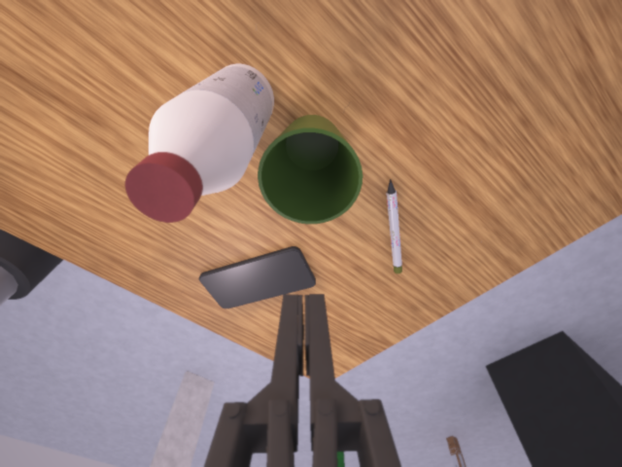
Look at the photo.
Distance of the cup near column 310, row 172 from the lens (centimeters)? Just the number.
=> 31.9
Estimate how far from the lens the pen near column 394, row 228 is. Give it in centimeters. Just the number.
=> 35.4
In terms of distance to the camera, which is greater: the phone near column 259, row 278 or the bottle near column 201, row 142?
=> phone
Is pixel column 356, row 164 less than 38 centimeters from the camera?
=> Yes.
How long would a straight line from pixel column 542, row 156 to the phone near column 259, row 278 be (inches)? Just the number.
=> 13.6
